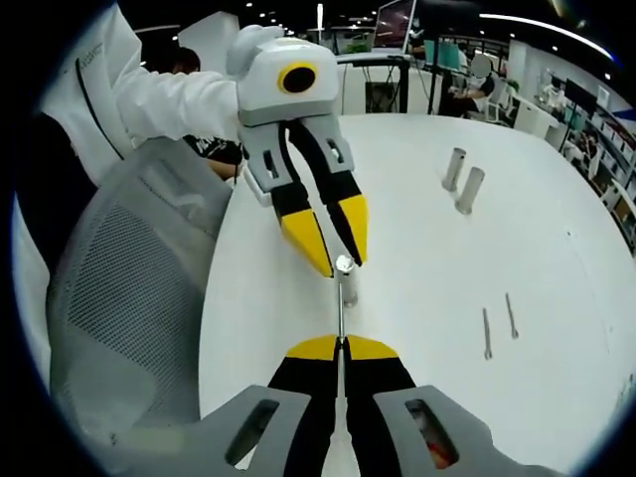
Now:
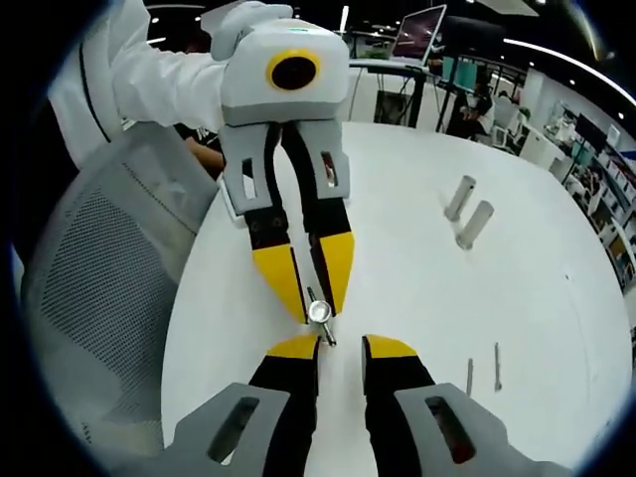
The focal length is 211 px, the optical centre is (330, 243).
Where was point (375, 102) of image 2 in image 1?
[364, 94]
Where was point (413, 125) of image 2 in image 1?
[404, 110]
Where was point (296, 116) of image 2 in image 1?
[303, 113]
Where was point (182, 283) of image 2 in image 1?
[210, 278]
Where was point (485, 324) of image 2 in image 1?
[493, 277]
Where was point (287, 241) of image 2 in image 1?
[309, 207]
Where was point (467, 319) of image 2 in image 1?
[475, 273]
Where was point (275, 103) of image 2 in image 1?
[286, 104]
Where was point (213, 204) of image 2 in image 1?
[230, 204]
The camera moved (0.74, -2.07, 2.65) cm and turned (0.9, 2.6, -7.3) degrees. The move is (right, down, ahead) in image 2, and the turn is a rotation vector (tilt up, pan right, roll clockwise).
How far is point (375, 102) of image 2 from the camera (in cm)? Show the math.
Same point in image 1: (364, 94)
Lens distortion: too large to triangulate
Estimated depth ≈ 154.8 cm
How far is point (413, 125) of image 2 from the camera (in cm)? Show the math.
Same point in image 1: (404, 110)
Lens distortion: too large to triangulate
Estimated depth ≈ 69.8 cm
